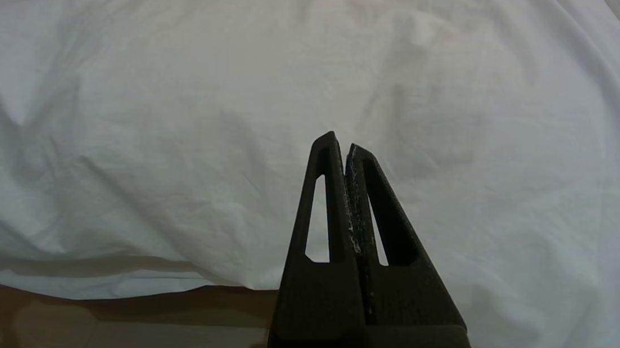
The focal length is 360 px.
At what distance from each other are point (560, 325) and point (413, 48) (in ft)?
0.854

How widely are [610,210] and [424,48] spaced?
20.0 cm

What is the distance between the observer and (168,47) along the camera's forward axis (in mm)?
316

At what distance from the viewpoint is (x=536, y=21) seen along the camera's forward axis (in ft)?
1.091

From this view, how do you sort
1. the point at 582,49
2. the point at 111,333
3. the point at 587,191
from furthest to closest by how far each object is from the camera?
the point at 111,333
the point at 582,49
the point at 587,191

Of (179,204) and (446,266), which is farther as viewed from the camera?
(179,204)

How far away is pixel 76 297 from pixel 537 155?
545 millimetres

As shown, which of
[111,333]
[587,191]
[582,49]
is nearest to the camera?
[587,191]

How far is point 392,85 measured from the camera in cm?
30.4

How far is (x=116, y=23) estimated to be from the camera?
335mm

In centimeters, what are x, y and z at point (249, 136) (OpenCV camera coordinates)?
(-5.0, -3.1, 29.9)

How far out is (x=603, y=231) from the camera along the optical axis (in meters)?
0.280

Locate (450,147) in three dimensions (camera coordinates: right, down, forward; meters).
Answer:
(0.113, -0.021, 0.289)

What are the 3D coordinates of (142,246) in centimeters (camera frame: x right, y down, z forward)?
(-15.5, 6.7, 33.8)

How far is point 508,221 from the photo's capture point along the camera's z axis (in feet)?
0.929

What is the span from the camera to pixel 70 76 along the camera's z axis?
0.312 meters

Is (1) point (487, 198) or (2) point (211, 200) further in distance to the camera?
(2) point (211, 200)

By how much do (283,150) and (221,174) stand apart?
0.055 m

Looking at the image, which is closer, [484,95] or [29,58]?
[484,95]

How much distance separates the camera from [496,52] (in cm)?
31.0

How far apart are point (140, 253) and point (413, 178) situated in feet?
0.850

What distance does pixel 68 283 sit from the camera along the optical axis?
1.509 feet

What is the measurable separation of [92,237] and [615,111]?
47.2cm
